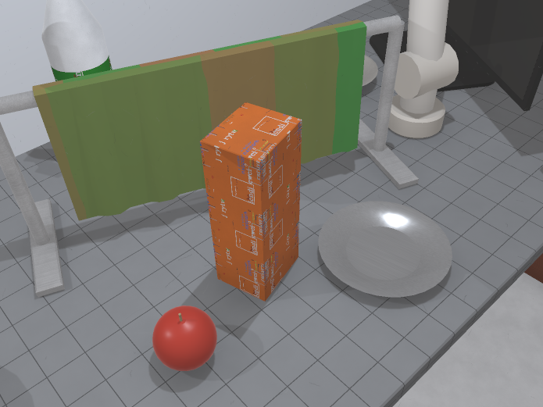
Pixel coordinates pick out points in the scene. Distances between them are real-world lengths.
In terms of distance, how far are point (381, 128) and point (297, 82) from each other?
0.170m

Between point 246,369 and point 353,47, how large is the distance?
15.19 inches

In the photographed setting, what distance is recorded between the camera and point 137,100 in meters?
0.571

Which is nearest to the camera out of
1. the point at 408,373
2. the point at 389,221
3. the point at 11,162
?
the point at 408,373

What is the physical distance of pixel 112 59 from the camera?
1.042 m

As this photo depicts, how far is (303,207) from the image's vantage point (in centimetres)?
70.7

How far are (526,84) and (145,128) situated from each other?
1.615 feet

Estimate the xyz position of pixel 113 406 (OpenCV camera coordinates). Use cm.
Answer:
(-15.0, 19.3, 50.4)

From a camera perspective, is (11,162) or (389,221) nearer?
(11,162)

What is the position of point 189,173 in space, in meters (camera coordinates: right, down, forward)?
(-0.101, -0.037, 0.655)

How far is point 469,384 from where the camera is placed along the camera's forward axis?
1.354 m

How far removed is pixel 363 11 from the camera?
45.95 inches

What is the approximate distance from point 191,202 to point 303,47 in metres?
0.251

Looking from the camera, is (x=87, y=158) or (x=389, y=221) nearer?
(x=87, y=158)

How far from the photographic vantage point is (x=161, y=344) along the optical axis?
50.0 centimetres

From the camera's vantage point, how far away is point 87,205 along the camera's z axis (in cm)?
62.8

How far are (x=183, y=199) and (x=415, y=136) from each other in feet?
1.179

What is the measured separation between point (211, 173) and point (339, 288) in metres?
0.209

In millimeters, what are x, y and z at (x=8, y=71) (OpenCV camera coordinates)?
(-453, -227, 914)

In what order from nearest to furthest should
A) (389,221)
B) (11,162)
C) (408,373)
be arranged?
(408,373) → (11,162) → (389,221)

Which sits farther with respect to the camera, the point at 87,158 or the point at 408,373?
the point at 87,158

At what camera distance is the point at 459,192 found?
0.724 metres

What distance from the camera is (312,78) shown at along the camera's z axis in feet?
2.099
